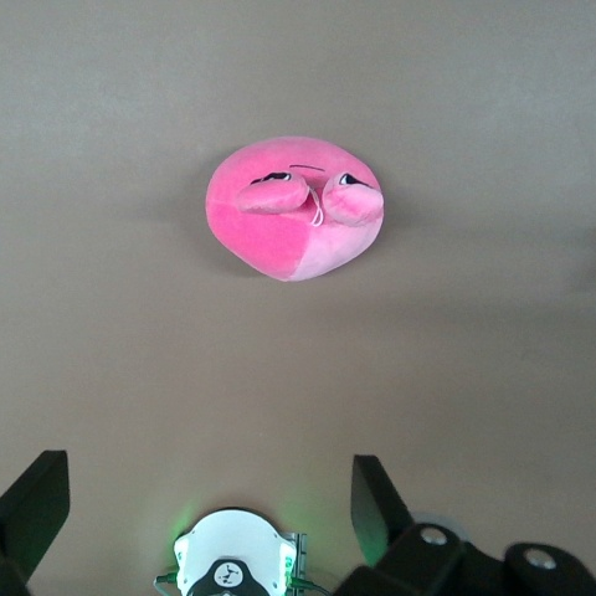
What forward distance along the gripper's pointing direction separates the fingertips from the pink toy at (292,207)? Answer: 25.6 centimetres
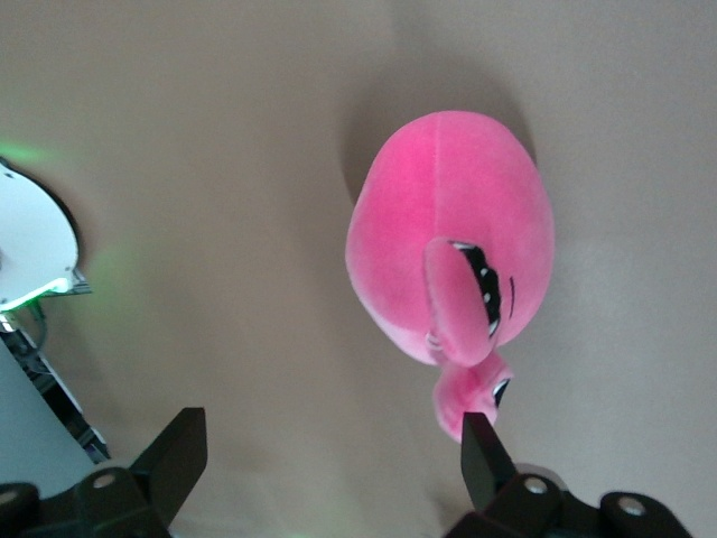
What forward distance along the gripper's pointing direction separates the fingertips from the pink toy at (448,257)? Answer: 4.5 centimetres
